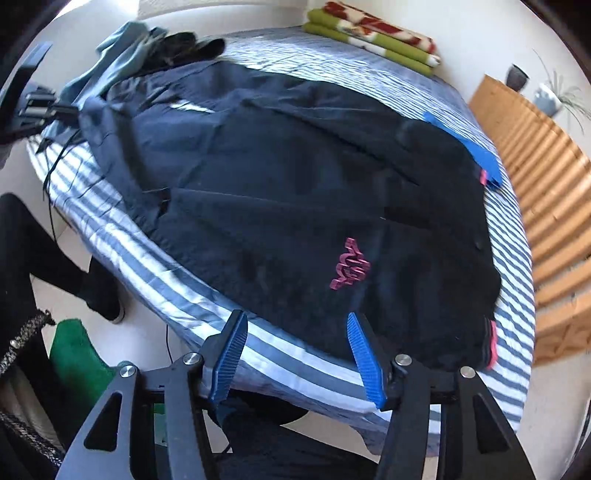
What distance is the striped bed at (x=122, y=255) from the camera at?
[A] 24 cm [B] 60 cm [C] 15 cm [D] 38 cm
[C]
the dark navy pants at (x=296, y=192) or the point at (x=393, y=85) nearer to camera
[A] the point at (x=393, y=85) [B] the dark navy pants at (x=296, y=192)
[B]
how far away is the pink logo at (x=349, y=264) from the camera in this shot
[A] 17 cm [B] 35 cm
[A]
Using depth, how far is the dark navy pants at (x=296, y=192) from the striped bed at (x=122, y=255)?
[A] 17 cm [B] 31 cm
[A]
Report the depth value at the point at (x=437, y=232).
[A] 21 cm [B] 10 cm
[A]
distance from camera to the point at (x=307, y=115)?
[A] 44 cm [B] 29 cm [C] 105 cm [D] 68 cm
[B]
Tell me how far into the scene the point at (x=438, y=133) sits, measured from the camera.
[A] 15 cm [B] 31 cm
[B]
